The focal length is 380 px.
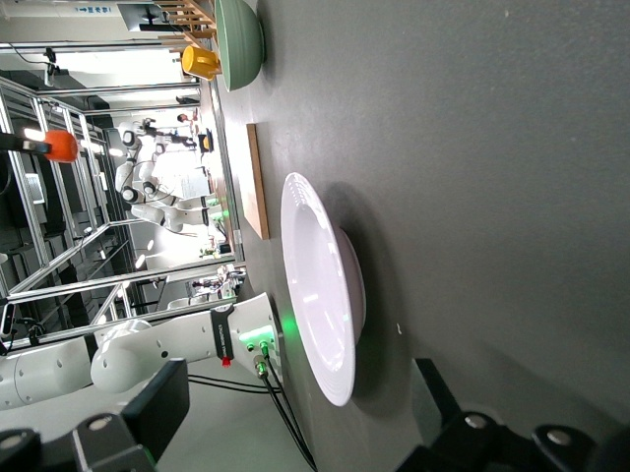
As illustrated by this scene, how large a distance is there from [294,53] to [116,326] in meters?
0.749

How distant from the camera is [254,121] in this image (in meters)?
0.729

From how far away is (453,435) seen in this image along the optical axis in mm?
101

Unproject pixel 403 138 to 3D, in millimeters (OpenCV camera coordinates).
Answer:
(50, -59, 225)

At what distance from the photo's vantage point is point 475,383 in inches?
7.67

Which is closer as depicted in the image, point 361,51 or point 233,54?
point 361,51

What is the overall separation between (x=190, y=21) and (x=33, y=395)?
0.934m

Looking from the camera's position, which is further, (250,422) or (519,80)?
(250,422)

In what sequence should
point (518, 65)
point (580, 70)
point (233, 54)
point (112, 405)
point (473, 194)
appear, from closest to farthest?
point (580, 70) < point (518, 65) < point (473, 194) < point (233, 54) < point (112, 405)

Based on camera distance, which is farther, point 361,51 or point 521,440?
point 361,51

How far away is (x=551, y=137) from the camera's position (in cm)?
13.2

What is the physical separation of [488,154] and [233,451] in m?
0.810

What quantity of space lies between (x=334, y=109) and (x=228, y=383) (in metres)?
0.817

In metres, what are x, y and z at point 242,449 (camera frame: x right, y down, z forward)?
(-0.154, 0.436, 0.774)

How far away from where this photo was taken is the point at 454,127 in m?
0.180

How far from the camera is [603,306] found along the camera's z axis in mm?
123

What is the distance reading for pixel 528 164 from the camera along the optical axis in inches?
5.62

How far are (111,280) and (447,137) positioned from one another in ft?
7.390

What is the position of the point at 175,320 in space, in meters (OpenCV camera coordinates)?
(-0.325, 0.189, 0.867)

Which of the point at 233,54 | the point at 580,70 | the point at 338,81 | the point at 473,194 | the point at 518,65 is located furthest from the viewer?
the point at 233,54

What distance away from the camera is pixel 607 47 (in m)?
0.110

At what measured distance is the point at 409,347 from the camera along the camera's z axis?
10.20 inches

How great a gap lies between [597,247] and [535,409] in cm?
7.8
